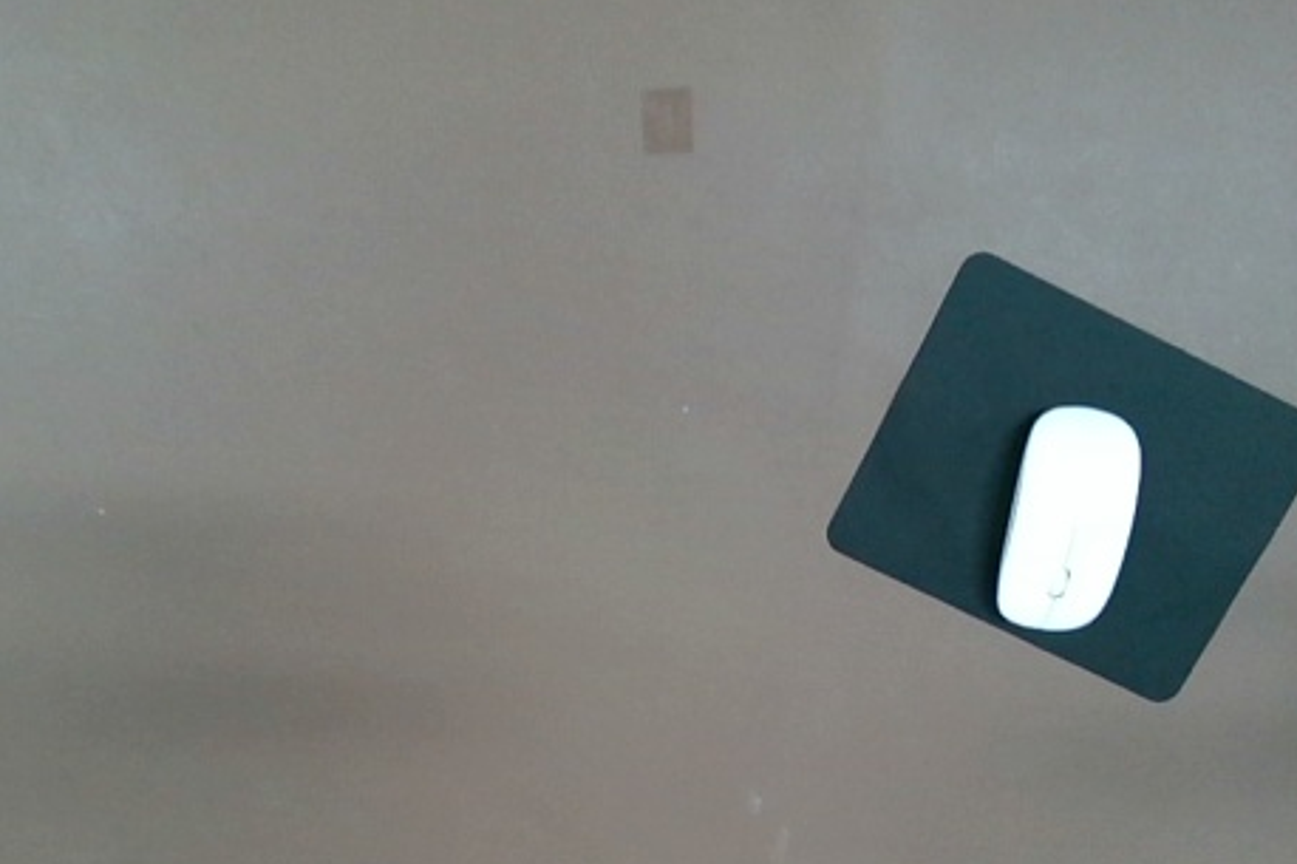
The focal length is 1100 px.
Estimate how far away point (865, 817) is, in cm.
59.2
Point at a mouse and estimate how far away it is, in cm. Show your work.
Pixel: (1080, 460)
Endpoints: (1049, 630), (1093, 408)
Size in pixels = √((1093 - 1049)² + (630 - 408)²) = 226 px
Real size ≈ 11.1 cm
Depth = focal length · real size / size in pixels = 1100 · 11.1 / 226 = 54.0 cm
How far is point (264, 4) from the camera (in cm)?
51.8
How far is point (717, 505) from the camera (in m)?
0.56
